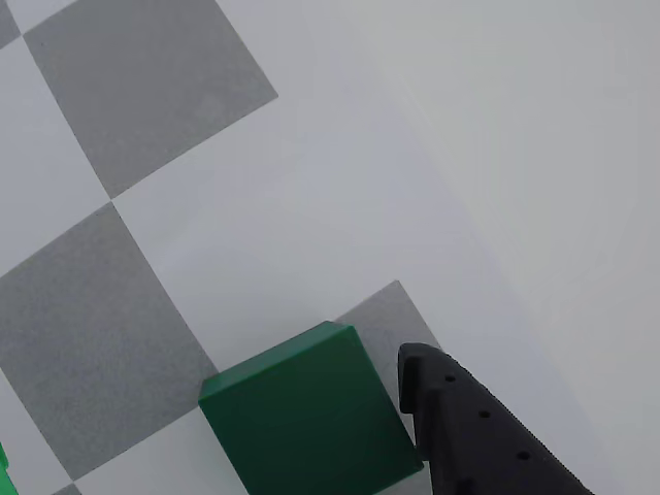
Next, the distance between pixel (97, 421) and pixel (116, 236). Use cm.
4.1 centimeters
Judging from the image, how far is pixel (25, 381) from pixel (155, 370) in cm?
2.9 centimeters
does pixel (583, 170) sit further than 40 centimeters away from the lens
Write 1 for yes and 0 for no.
0
What's the range from the camera to pixel (106, 386) in cm?
19.5 centimeters
Tell me the distance between the camera and pixel (155, 370). Use cm.
19.5 centimeters
Checking: how far is pixel (97, 421) from my camera right now in cm?
19.5 centimeters
